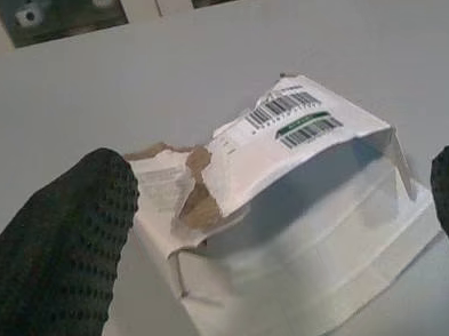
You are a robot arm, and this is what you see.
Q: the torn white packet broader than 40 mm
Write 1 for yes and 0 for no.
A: 1
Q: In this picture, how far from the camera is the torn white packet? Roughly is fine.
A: 174 mm
